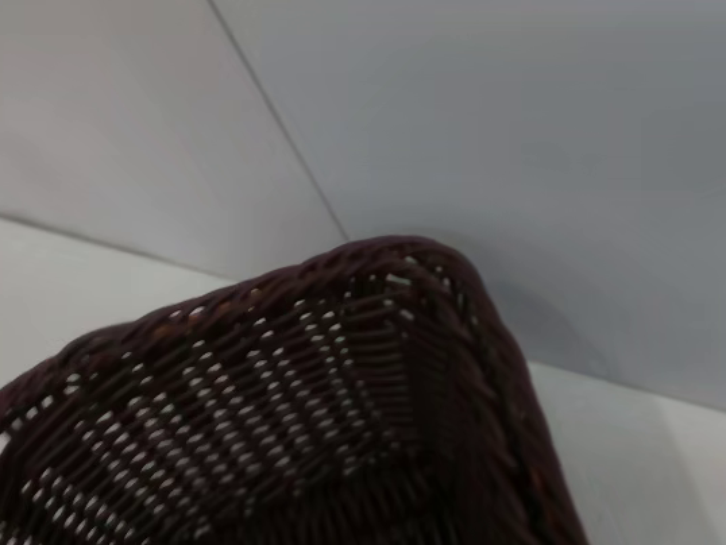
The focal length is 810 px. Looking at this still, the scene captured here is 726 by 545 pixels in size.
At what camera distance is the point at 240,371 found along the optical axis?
0.313 m

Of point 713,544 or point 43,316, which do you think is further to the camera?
point 43,316

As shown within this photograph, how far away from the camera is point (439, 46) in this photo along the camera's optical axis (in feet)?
0.735

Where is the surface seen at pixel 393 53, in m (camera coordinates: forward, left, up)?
(0.236, -0.009, 0.063)

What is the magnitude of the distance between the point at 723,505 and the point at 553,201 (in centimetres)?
12.4

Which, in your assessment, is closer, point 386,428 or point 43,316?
point 386,428

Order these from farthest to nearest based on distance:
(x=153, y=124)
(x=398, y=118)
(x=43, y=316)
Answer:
(x=43, y=316)
(x=153, y=124)
(x=398, y=118)

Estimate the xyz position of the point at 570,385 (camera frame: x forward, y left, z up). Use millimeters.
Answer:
(335, -84, -46)

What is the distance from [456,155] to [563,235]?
43 mm

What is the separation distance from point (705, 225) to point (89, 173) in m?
0.324

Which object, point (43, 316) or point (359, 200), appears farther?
point (43, 316)

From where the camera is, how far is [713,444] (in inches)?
11.72

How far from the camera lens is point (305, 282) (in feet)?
0.976

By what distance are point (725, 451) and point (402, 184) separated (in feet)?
0.489

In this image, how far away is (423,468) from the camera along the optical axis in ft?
1.081

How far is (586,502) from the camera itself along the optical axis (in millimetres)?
302

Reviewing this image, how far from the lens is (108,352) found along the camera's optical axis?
0.299 m

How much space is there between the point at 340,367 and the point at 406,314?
0.131 ft

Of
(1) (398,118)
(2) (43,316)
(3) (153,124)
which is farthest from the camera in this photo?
(2) (43,316)

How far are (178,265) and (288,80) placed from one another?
0.234 metres

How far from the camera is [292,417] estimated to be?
12.98 inches

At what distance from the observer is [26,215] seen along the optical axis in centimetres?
56.6

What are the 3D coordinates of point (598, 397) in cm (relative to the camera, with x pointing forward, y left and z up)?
(32.7, -9.4, -5.0)
